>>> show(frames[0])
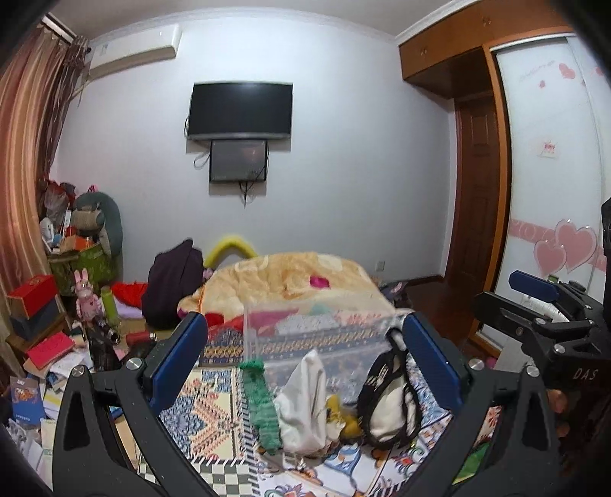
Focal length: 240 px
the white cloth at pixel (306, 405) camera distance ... 0.214 metres
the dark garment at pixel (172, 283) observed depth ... 0.832 metres
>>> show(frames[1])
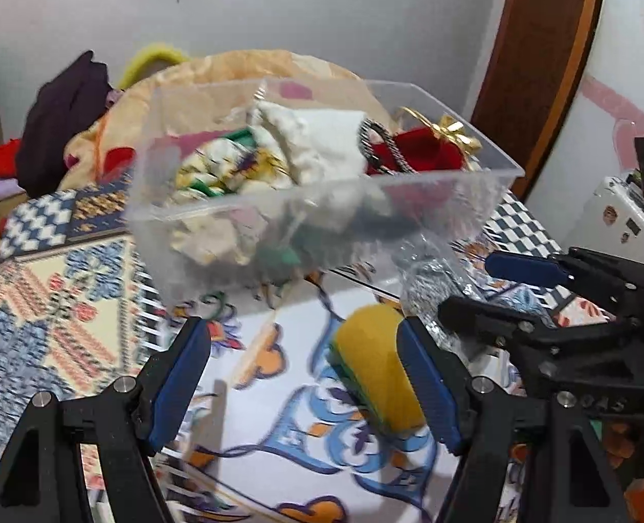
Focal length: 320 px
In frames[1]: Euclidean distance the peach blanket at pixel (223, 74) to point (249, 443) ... 0.779 metres
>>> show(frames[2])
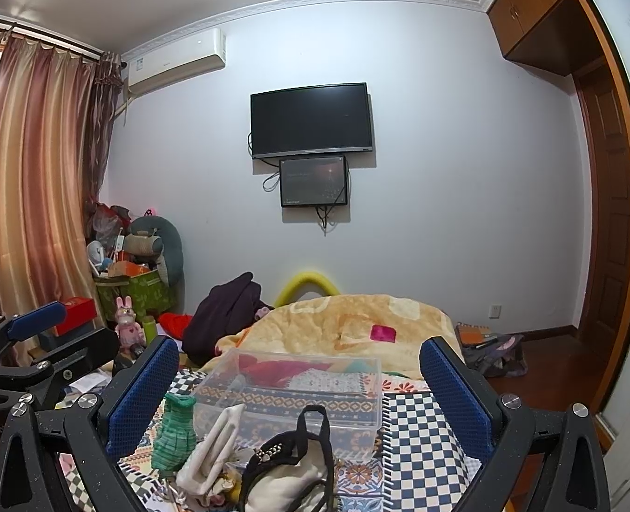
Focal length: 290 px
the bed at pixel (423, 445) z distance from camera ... 0.314 metres
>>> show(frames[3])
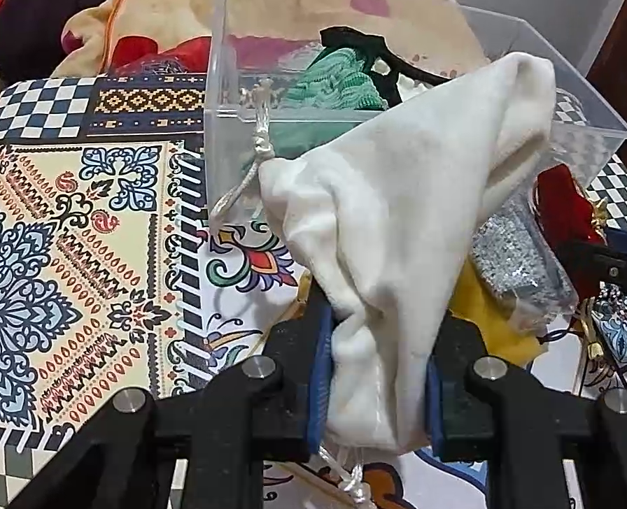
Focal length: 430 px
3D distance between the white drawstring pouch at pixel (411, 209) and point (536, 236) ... 0.117 metres
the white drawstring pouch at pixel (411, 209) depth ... 0.097 metres
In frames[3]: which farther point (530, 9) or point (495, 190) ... point (530, 9)
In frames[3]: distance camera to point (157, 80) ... 0.285 metres
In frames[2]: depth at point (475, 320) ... 1.717 metres
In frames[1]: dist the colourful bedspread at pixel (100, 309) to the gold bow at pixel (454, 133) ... 0.275 metres
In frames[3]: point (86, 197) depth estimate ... 0.218 metres
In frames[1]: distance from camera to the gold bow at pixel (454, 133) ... 0.207 metres
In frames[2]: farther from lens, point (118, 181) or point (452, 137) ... point (118, 181)
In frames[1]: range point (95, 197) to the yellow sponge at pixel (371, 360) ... 0.258 metres
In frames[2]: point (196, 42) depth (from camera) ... 1.499 metres
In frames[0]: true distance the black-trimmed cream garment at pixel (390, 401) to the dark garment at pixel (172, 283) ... 0.888 metres
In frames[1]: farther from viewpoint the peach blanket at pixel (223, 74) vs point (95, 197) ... the peach blanket at pixel (223, 74)
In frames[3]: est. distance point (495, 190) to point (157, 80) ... 0.268 metres
